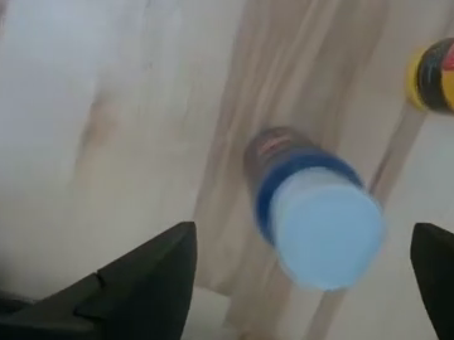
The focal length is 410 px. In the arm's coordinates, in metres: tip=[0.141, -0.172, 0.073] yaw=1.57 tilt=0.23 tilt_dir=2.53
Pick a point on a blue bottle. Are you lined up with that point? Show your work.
Blue bottle: at (314, 214)
Where the gripper would land: (315, 239)
Offset right in the picture ≈ -0.003 m
Offset up in the picture ≈ 0.011 m
Picture right, in the arm's axes = (cos(yaw), sin(yaw)) = (cos(1.57), sin(1.57)) = (0.001, 1.000)
Picture up, in the arm's axes = (-sin(yaw), cos(yaw)) = (-1.000, 0.001)
Move = offset right * picture right + offset up * picture up = -0.003 * (0.001, 1.000) + 0.011 * (-1.000, 0.001) = (-0.011, -0.003) m
New position = tip + move = (0.141, -0.172) + (-0.011, -0.003) = (0.130, -0.175) m
Distance to move = sqrt((-0.011)^2 + (-0.003)^2) = 0.011 m
Lined up (within 0.02 m)? 0.011 < 0.02, so yes
